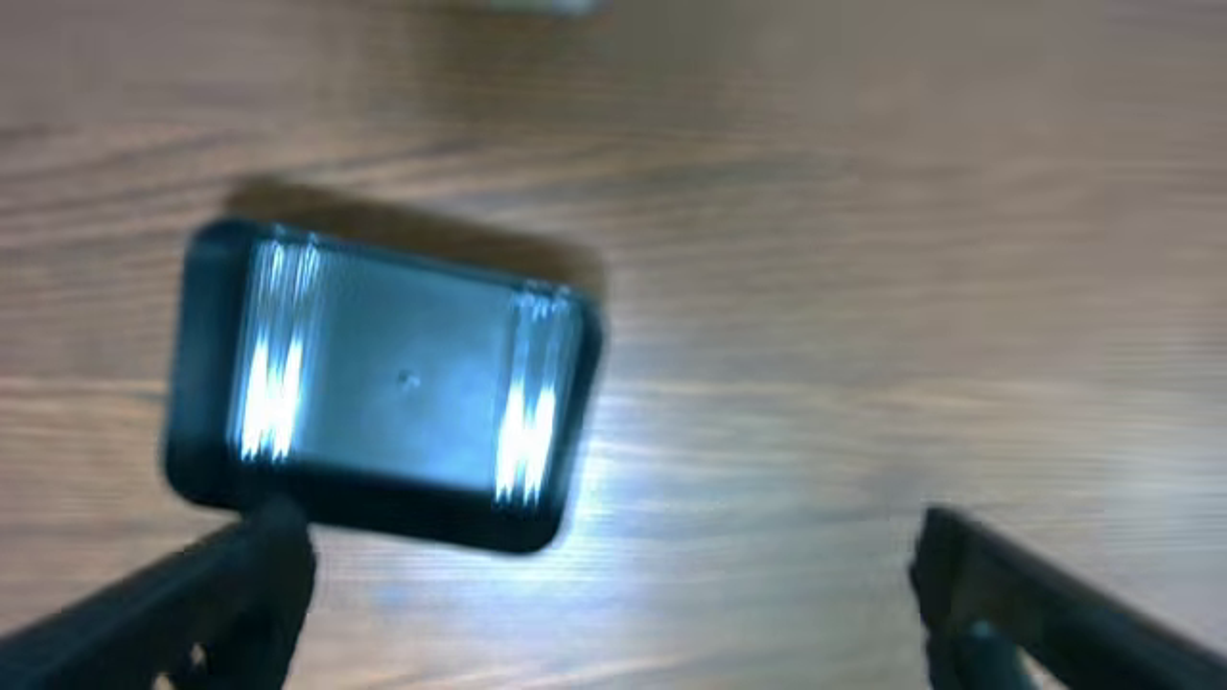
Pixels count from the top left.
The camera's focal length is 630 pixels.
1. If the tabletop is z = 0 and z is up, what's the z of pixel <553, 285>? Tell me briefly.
It's 0.0 cm up.
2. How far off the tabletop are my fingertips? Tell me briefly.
The tips are 23.4 cm up.
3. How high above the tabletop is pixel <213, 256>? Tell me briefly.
Its height is 2.9 cm.
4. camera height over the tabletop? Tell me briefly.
It's 32.7 cm up.
